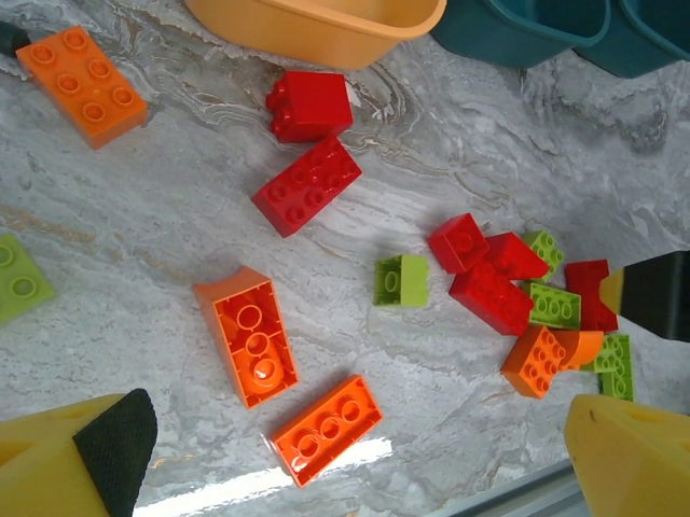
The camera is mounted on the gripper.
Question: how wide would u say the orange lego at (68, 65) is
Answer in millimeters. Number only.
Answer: 33

